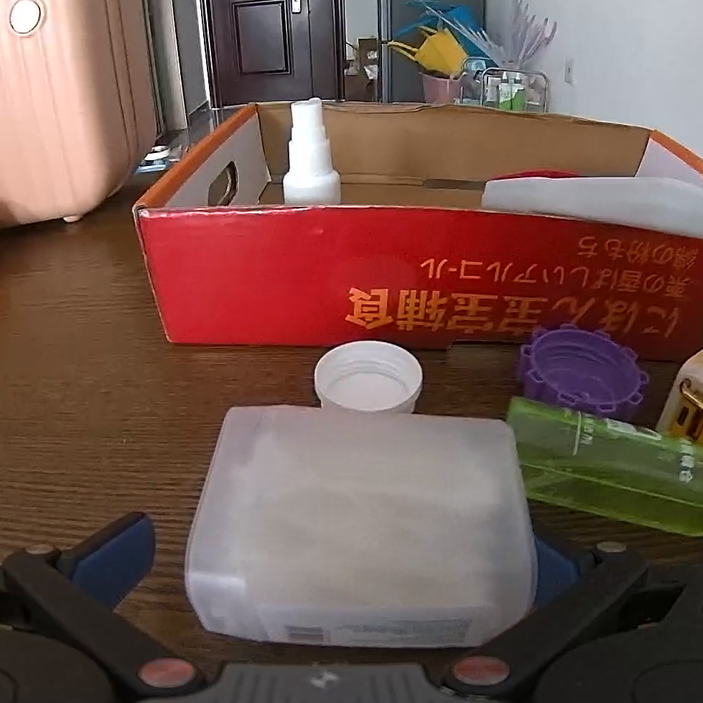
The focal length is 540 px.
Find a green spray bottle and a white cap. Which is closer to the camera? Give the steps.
Green spray bottle: pixel (638, 467), depth: about 14.5 cm
White cap: pixel (366, 378), depth: about 20.5 cm
Comparison: 14.5 < 20.5
Answer: green spray bottle
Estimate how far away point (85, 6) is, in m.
0.275
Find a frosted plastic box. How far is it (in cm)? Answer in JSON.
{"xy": [361, 524], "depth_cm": 12.1}
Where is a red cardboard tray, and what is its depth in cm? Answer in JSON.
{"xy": [473, 280], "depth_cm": 21.0}
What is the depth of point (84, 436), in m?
0.207
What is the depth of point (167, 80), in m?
3.293
